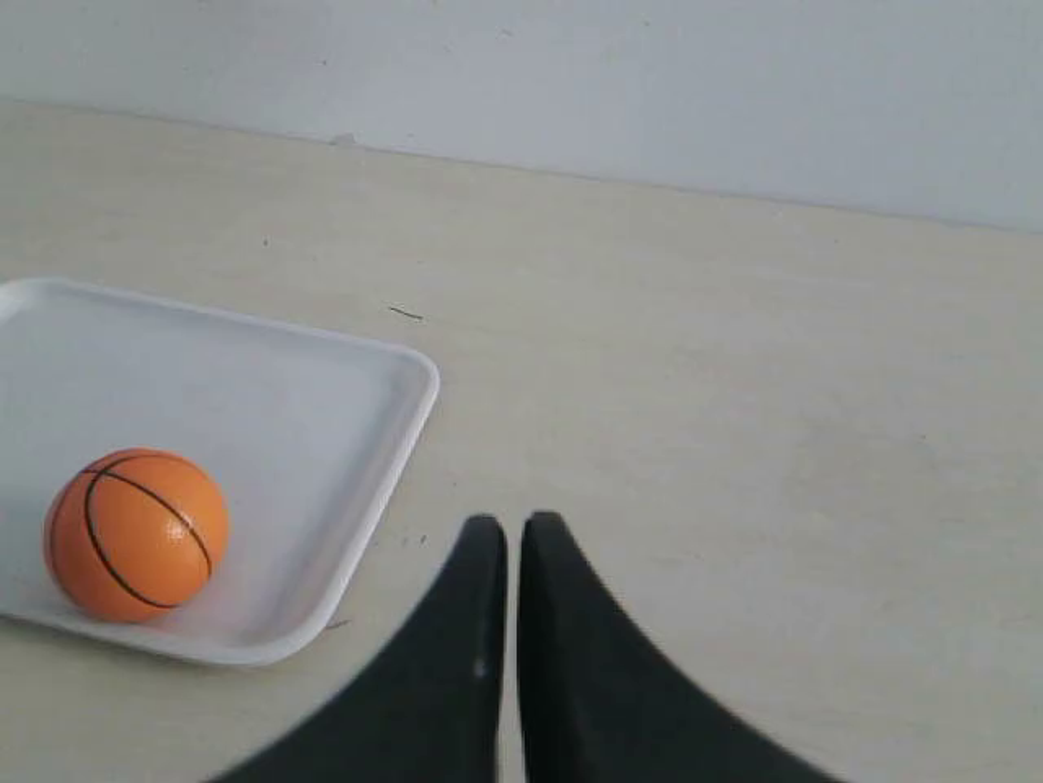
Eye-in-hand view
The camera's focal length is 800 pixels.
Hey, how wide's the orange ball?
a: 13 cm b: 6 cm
b
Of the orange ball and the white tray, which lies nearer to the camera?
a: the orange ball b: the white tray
a
